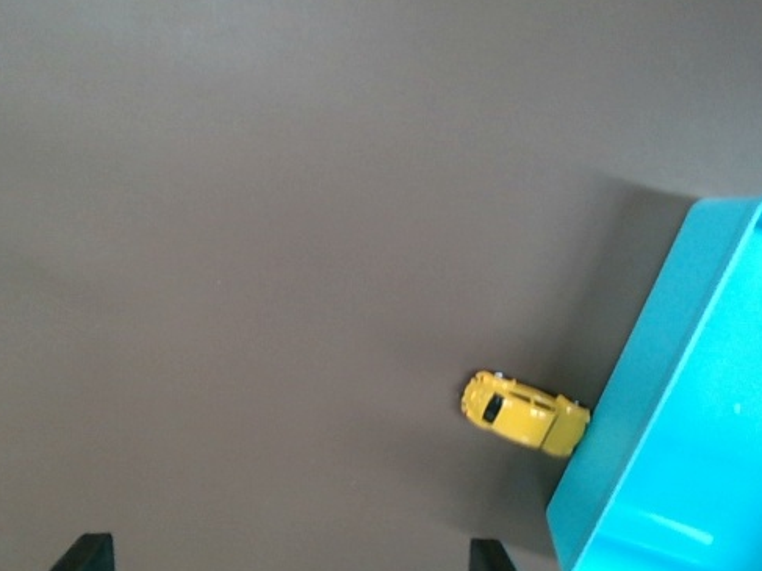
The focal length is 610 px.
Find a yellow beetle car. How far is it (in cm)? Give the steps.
Pixel: (532, 418)
Edge pixels: (463, 392), (583, 434)
Size in pixels = √((583 − 463)² + (434 − 392)²) = 127 px
Actual size ≈ 10.6 cm
Depth = focal length × actual size ÷ size in pixels = 610 × 10.6 ÷ 127 = 50.9 cm
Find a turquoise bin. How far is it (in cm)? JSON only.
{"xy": [693, 504], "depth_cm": 54.1}
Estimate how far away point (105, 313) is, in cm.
52.9
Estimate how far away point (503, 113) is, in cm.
46.2
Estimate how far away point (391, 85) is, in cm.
46.2
